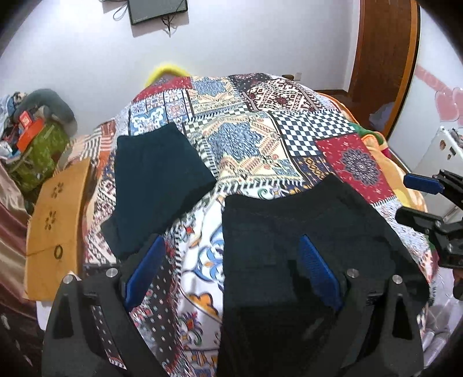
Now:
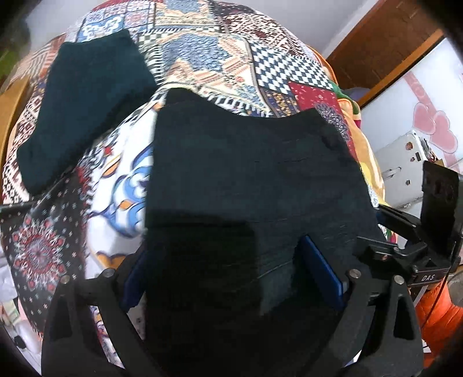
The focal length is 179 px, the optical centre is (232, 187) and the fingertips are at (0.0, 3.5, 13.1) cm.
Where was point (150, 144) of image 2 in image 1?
[221, 224]
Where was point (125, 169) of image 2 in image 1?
[205, 242]
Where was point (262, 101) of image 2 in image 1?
[296, 171]
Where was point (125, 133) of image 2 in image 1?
[200, 218]
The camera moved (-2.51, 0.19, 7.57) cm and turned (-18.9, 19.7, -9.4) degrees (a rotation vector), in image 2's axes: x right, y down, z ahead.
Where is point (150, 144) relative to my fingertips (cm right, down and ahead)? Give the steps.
Match in image 1: (221, 224)
Lens distortion: too large to triangulate
Depth ≈ 13.6 cm
Right of the camera ≈ -6.9 cm
Down from the camera ≈ -3.6 cm
Offset = (right, down, depth) - fingertips = (-6.9, -3.6, 13.6) - (0.0, 3.5, 13.1) = (-6.9, -7.1, 0.5) cm
Between the fingers? no
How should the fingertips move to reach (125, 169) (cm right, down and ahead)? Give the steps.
Match in image 1: (205, 242)
Lens distortion: too large to triangulate
Depth ≈ 12.4 cm
Right of the camera ≈ -8.6 cm
Down from the camera ≈ -1.4 cm
Offset = (right, down, depth) - fingertips = (-8.6, -1.4, 12.4) - (0.0, 3.5, 13.1) = (-8.6, -4.9, -0.7) cm
Between the fingers? no
